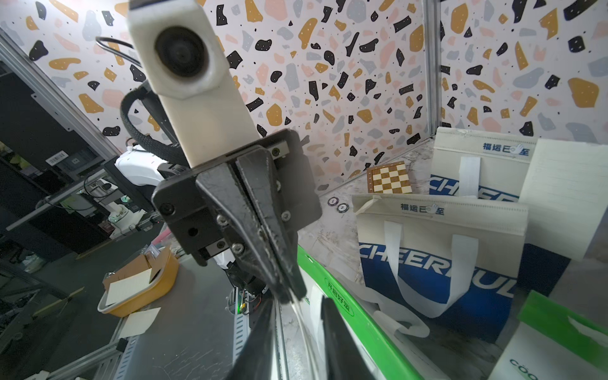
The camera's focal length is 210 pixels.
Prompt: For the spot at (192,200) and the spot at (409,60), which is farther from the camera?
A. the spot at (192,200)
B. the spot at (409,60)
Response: B

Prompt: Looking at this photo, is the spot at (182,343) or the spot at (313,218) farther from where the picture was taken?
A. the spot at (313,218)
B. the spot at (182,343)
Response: B

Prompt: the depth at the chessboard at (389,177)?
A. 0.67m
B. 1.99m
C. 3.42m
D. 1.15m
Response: A

